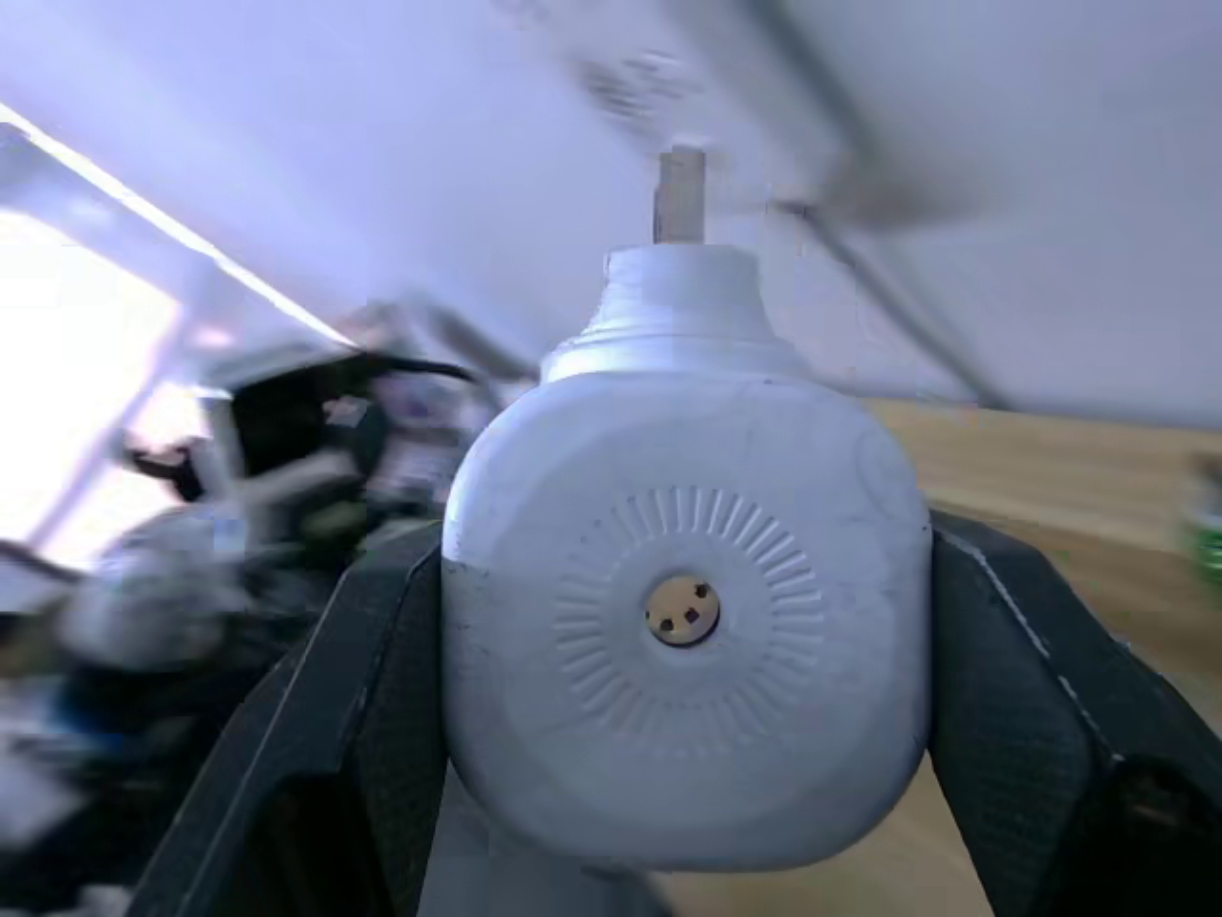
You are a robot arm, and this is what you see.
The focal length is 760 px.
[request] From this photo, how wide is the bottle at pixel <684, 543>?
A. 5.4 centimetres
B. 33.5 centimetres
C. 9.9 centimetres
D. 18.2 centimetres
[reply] A
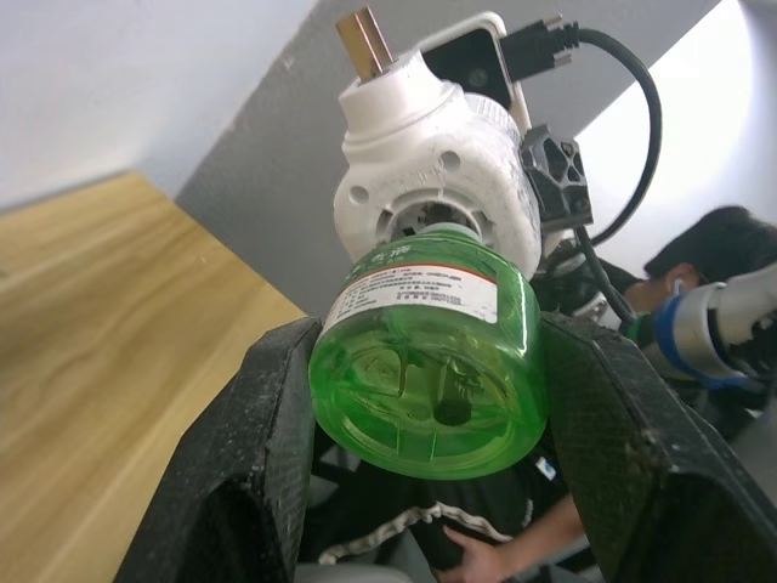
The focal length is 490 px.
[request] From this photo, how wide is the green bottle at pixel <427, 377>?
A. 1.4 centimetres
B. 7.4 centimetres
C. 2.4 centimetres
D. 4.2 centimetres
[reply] D
